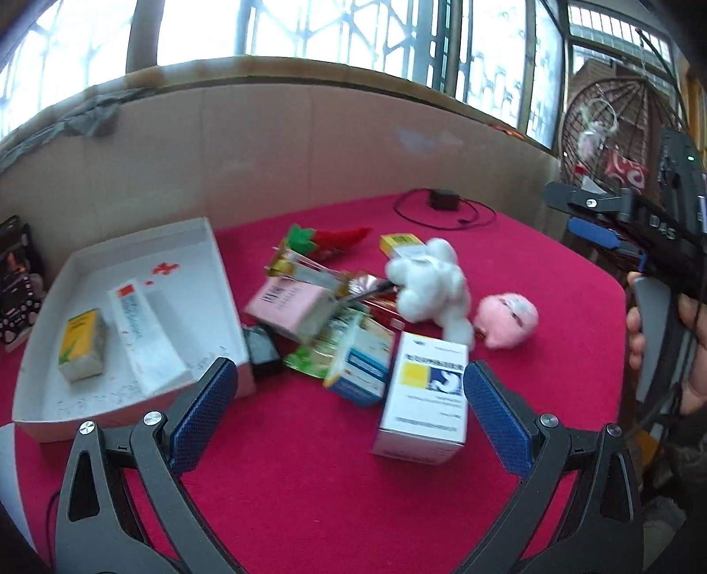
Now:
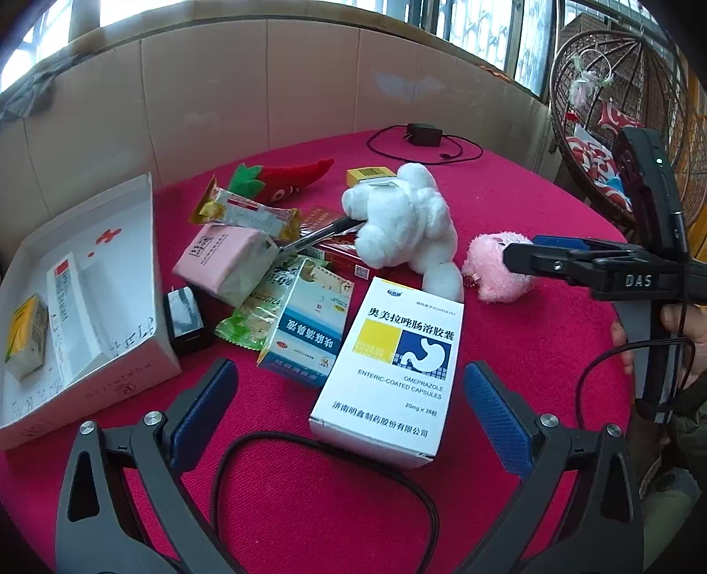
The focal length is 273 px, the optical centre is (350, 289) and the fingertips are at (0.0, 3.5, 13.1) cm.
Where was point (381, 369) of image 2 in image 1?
[420, 393]
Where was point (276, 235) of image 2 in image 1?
[334, 292]
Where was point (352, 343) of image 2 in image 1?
[398, 377]
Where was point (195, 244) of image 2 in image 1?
[266, 291]
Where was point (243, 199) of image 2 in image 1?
[309, 261]
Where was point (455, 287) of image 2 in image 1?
[468, 337]
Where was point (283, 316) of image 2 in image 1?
[348, 353]
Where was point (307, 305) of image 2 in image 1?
[364, 346]
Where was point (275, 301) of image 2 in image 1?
[333, 342]
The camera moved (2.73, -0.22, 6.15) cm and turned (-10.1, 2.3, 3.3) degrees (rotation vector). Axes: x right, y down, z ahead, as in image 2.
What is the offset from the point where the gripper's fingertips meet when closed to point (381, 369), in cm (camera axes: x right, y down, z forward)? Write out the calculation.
In image 1: (420, 393)
Lens distortion: too large to triangulate
Depth ≈ 10.7 cm
Right of the camera ≈ 1.3 cm
Down from the camera ≈ 3.3 cm
From the fingertips = (right, down, depth) − fingertips = (1.3, 3.3, 10.7) − (0.0, 3.5, 13.1) = (1.3, -0.2, -2.4) cm
Would the fingertips close on that exact spot? yes
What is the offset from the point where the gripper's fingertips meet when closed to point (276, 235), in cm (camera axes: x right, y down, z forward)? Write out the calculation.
In image 1: (334, 292)
Lens distortion: too large to triangulate
Depth ≈ 19.5 cm
Right of the camera ≈ -5.5 cm
Down from the camera ≈ -4.0 cm
From the fingertips = (right, down, depth) − fingertips = (-5.5, -4.0, 19.5) − (0.0, 3.5, 13.1) = (-5.5, -7.5, 6.4) cm
Would the fingertips close on that exact spot? no
